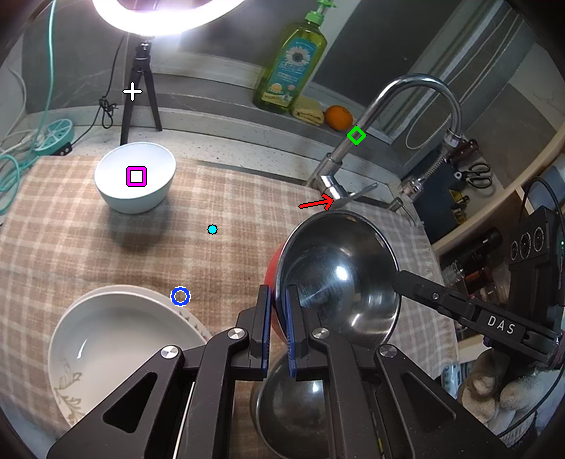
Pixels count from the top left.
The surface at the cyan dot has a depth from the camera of 28.3cm.
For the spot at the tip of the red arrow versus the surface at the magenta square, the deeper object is the spot at the tip of the red arrow.
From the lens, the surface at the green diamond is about 31.8cm away.
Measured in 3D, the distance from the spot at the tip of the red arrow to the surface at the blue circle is 28.9cm.
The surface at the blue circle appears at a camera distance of 22.2cm.
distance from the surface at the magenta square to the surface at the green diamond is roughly 34.1cm
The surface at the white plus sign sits 24.7cm from the camera.
